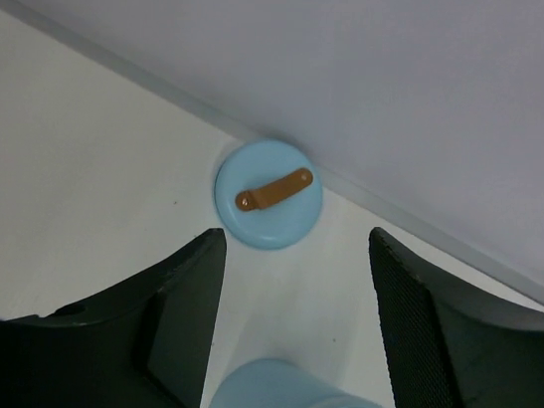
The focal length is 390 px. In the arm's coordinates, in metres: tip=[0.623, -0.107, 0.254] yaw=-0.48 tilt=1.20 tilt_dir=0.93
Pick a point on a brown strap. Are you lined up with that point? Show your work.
Brown strap: pixel (261, 197)
Going straight down, the gripper lands at: (199, 276)
Offset right in the picture: about 0.045 m
Offset up in the picture: about 0.068 m
Picture right, in the arm's axes = (cos(yaw), sin(yaw)) = (cos(-0.48), sin(-0.48)) = (0.887, -0.462)
Picture up, in the arm's axes = (-sin(yaw), cos(yaw)) = (0.462, 0.887)
Move = offset right * picture right + offset up * picture up = 0.045 * (0.887, -0.462) + 0.068 * (0.462, 0.887) = (0.071, 0.040) m
Target = tip + move = (0.623, -0.107) + (0.071, 0.040) = (0.694, -0.067) m
Length of the move = sqrt(0.071^2 + 0.040^2) = 0.081 m
Lined up (within 0.02 m)? 0.081 >= 0.02, so no
